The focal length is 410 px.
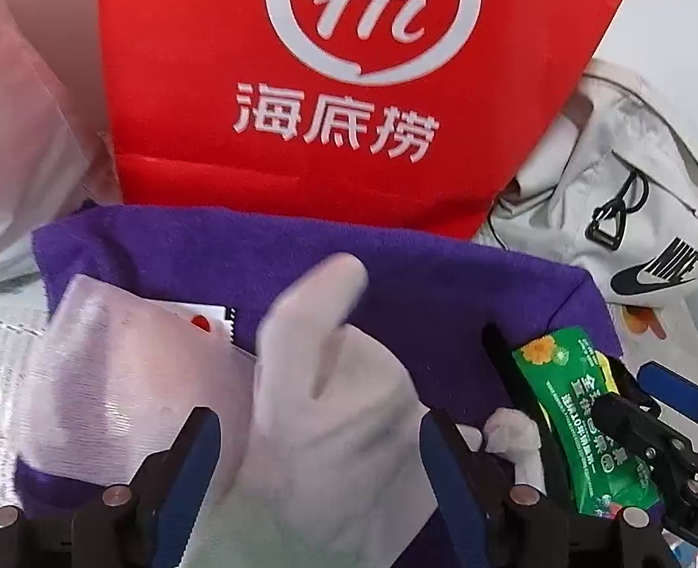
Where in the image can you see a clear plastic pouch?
(128, 369)

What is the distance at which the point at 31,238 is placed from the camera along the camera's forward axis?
15.7cm

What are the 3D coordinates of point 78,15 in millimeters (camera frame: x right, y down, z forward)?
(-135, -144, 141)

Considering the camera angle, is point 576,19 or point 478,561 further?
point 576,19

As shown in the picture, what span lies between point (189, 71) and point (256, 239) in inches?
3.59

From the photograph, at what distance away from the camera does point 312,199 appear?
0.715ft

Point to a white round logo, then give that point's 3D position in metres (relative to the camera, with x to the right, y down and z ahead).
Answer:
(360, 51), at (0.006, -0.098, 0.151)

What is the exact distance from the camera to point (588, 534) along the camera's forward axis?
64 millimetres

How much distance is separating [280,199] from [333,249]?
1.57 inches

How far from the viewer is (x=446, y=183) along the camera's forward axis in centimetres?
21.8

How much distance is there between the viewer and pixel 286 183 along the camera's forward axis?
20.8cm

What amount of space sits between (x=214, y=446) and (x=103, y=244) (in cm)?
12.1

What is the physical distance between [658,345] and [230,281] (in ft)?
1.349

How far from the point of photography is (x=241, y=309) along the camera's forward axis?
202mm

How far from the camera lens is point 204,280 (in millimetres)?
196

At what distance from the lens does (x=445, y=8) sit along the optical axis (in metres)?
0.135

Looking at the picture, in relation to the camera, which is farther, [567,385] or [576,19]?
[567,385]

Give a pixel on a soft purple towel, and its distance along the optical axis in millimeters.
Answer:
[392,283], 239 millimeters

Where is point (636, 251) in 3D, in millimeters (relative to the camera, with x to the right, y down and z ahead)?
(228, -30, 262)

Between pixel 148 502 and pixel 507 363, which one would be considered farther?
pixel 507 363
